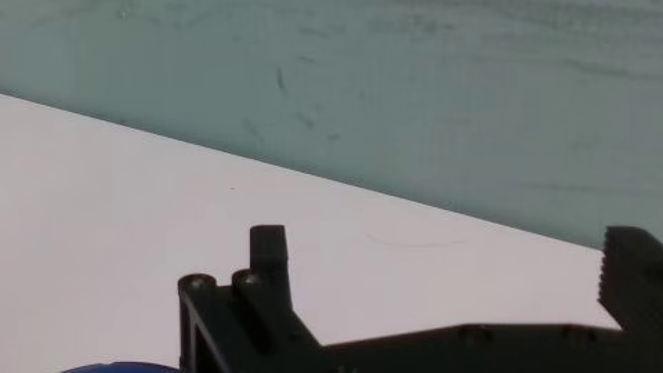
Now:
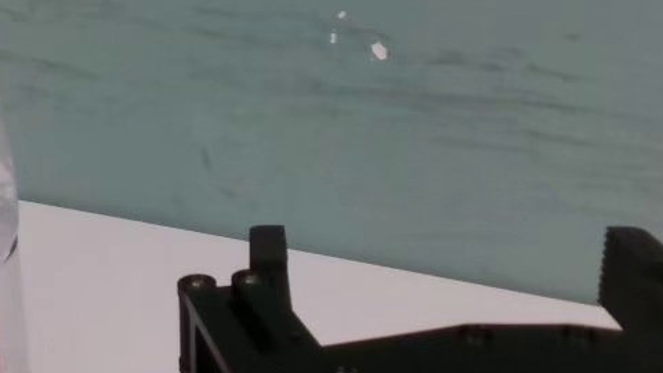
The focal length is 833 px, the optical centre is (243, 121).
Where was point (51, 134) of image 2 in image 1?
[115, 44]
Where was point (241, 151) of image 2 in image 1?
[319, 71]
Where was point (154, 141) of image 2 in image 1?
[221, 56]
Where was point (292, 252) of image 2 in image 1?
[375, 195]
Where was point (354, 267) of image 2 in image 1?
[449, 219]
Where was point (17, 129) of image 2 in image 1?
[80, 37]
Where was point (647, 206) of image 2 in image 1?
out of view
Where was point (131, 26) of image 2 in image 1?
out of view
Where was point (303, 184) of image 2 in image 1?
[391, 114]
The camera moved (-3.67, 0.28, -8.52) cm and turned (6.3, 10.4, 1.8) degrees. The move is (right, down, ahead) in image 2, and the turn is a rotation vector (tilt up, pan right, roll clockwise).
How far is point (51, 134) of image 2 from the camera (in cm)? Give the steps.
Same point in image 1: (115, 44)
Lens distortion: small
With the camera's turn undone = (115, 44) rotated by (-6.3, -10.4, -1.8) degrees = (-46, 141)
Parallax in x = -46 − 51 = -97 px
Pixels from centre = -46 − 243 = -289 px
Depth = (focal length × move right − pixels from centre × move ahead) / parallax = (833 × (-3.67) − (-289) × (-8.52)) / (-97) = (-3057.11 − 2462.28) / (-97) = -5519.39 / (-97) = 56.9 cm
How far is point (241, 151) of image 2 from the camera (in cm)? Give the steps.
Same point in image 1: (319, 71)
Lens distortion: small
With the camera's turn undone = (319, 71) rotated by (-6.3, -10.4, -1.8) degrees = (167, 163)
Parallax in x = 167 − 241 = -74 px
Pixels from centre = 167 − 243 = -76 px
Depth = (focal length × move right − pixels from centre × move ahead) / parallax = (833 × (-3.67) − (-76) × (-8.52)) / (-74) = (-3057.11 − 647.52) / (-74) = -3704.63 / (-74) = 50.1 cm
